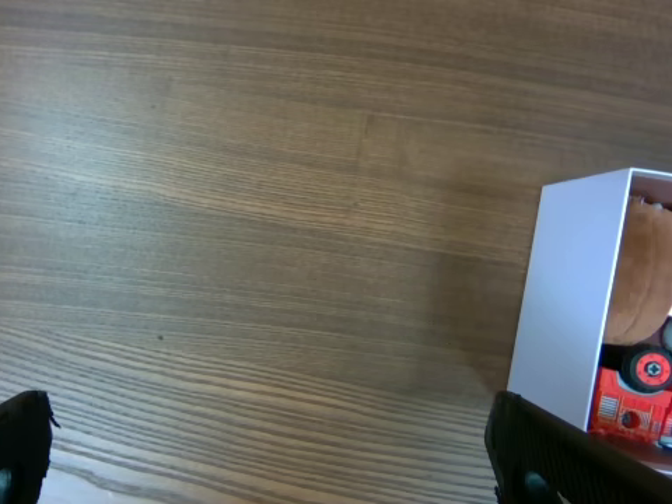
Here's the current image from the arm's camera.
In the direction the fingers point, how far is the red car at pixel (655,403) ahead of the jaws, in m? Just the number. 0.170
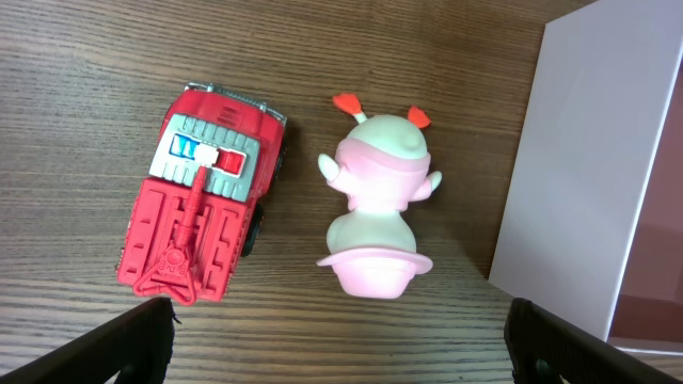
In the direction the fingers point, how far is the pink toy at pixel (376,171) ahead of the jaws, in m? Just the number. 0.102
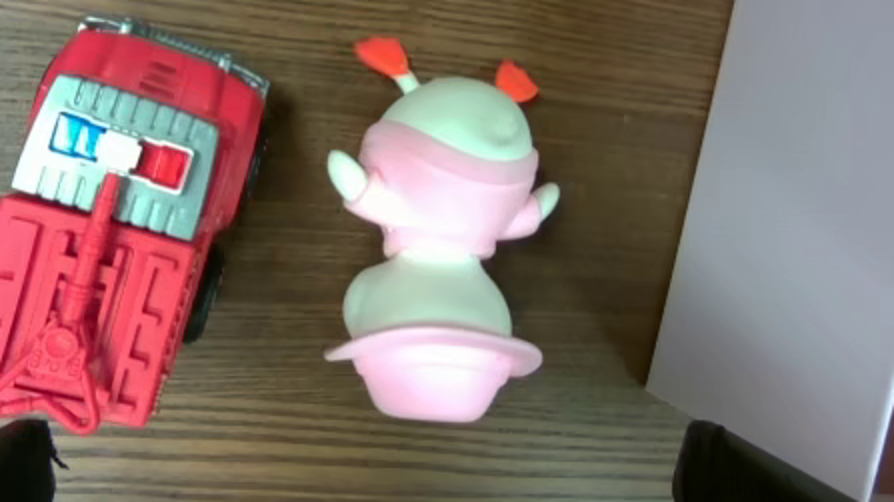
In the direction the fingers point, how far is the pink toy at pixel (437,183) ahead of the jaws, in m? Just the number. 0.102
